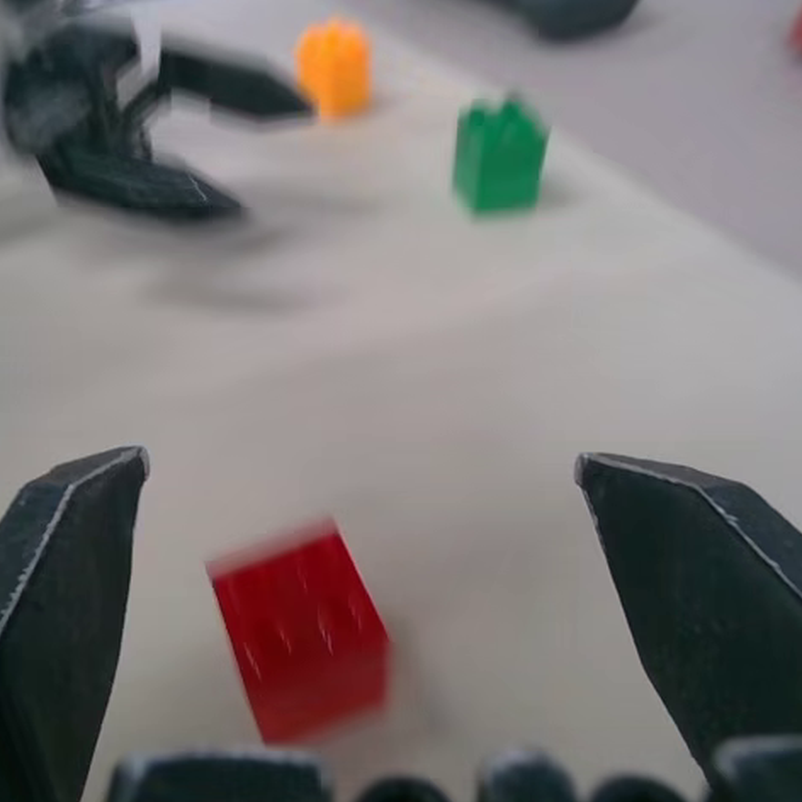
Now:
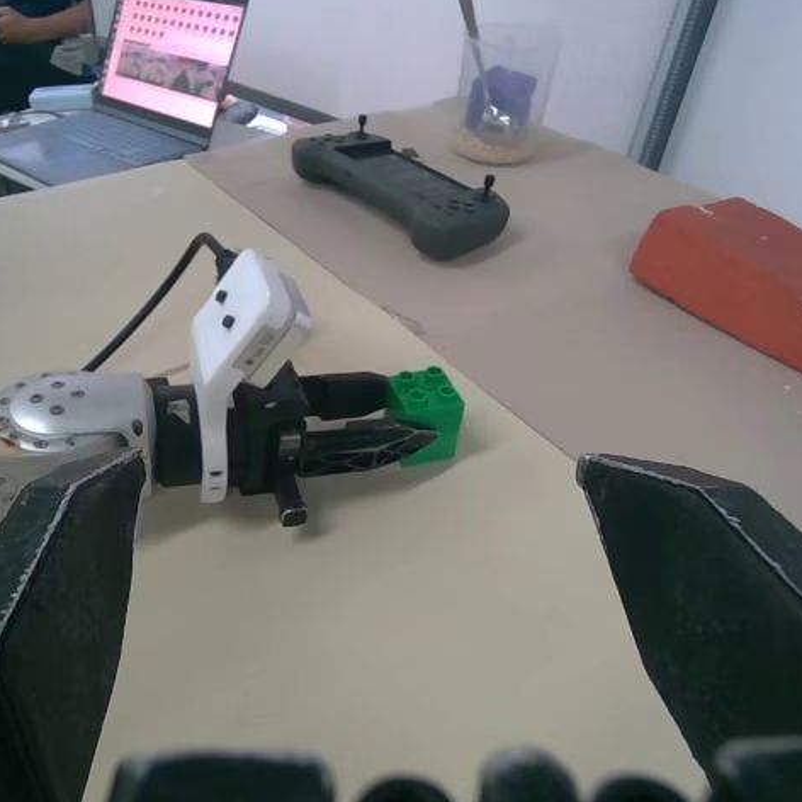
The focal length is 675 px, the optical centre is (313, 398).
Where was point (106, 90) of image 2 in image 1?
out of view
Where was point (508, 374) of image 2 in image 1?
[616, 137]
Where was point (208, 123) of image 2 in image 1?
out of view
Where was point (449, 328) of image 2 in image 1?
[553, 99]
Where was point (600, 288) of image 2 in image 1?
[753, 64]
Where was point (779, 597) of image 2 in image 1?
on the gripper
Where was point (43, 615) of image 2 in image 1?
on the gripper
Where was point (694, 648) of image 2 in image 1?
on the gripper
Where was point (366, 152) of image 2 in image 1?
out of view
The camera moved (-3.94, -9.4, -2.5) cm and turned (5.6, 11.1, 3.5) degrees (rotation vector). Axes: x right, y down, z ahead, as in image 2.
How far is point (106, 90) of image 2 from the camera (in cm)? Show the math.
Same point in image 1: out of view, so can't triangulate
Depth ≈ 115.4 cm
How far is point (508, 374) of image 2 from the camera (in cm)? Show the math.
Same point in image 1: (616, 137)
Lens distortion: small
With the camera's turn undone = (616, 137) rotated by (-5.6, -11.1, -3.5) degrees = (450, 211)
Shift in y = 211 − 374 = -163 px
Pixels from centre = 211 − 398 = -187 px
Depth = (focal length × move down − pixels from centre × move ahead) / shift = (675 × (-9.4) − (-187) × (-2.5)) / (-163) = (-6345 − 467.5) / (-163) = -6812.5 / (-163) = 41.8 cm
